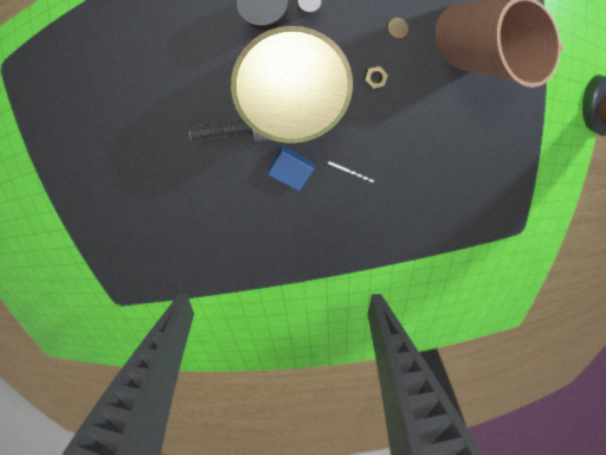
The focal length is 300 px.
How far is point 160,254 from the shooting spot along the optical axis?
361 mm

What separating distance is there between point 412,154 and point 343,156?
7.7 centimetres

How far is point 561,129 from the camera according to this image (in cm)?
28.9

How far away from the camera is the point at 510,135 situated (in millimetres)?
295

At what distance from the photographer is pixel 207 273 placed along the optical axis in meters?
0.381

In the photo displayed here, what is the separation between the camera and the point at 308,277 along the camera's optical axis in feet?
1.293

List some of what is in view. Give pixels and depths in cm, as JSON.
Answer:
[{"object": "nut", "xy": [380, 81], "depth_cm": 25.7}, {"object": "cap", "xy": [308, 6], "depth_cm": 20.2}, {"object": "block", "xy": [290, 168], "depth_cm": 28.9}, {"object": "mug", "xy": [521, 39], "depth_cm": 18.9}, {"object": "can", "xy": [291, 84], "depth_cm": 16.4}, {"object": "cylinder", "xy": [263, 12], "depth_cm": 18.1}]

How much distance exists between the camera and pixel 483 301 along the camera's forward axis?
459 mm

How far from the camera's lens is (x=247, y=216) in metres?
0.338

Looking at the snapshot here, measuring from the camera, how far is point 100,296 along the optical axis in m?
0.405

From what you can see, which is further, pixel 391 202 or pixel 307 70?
pixel 391 202

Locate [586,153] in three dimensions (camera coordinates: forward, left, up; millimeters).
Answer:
(308, -433, 113)

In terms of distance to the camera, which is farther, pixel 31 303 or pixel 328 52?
pixel 31 303

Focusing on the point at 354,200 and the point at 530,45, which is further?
the point at 354,200

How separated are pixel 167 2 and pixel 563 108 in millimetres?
479

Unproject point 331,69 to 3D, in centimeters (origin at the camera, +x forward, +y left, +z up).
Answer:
(16.0, -1.7, 9.2)

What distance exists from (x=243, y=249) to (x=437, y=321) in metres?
0.355

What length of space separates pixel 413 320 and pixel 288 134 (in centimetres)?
40.5
